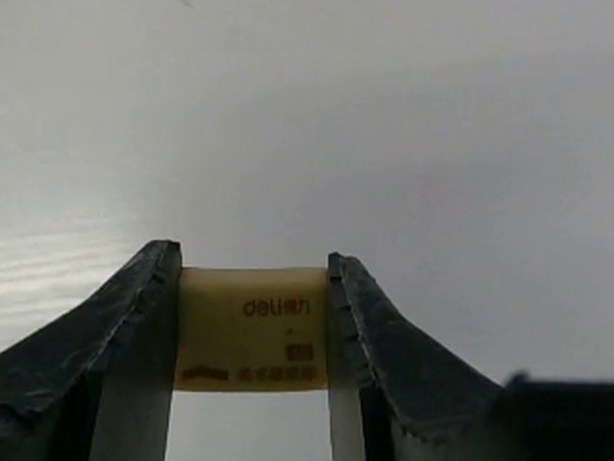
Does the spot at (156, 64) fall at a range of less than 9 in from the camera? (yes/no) No
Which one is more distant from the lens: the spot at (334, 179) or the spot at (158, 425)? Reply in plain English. the spot at (334, 179)
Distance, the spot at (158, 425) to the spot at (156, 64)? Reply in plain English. Approximately 8.8 in.
